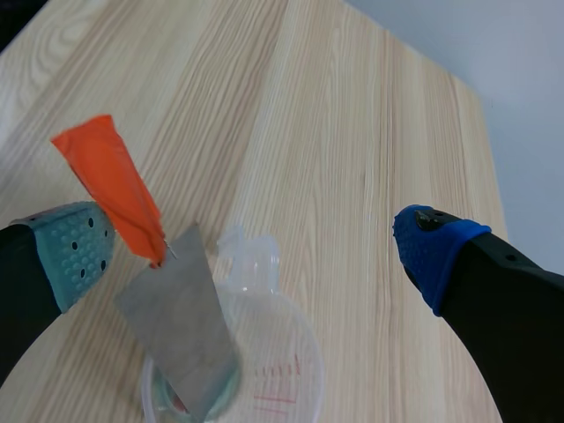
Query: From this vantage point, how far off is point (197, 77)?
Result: around 34.1 centimeters
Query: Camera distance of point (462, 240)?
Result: around 8.2 centimeters
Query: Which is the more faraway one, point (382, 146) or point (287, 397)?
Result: point (382, 146)
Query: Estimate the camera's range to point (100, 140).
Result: around 9.4 centimeters
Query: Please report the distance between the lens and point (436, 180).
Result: around 45.9 centimeters
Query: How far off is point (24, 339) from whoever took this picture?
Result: around 7.8 centimeters
